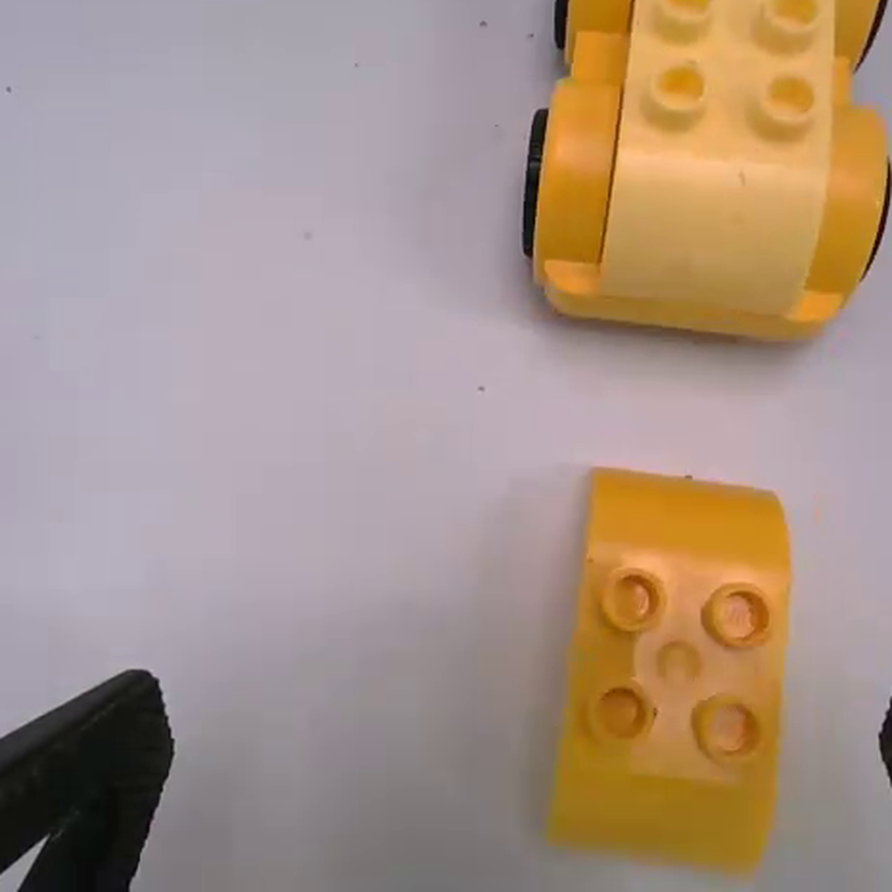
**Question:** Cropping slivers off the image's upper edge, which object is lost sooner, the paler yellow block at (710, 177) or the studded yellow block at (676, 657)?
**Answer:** the paler yellow block

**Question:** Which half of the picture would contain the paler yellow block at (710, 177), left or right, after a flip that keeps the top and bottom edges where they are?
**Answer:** left

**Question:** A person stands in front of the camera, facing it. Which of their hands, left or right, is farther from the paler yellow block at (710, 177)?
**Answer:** right

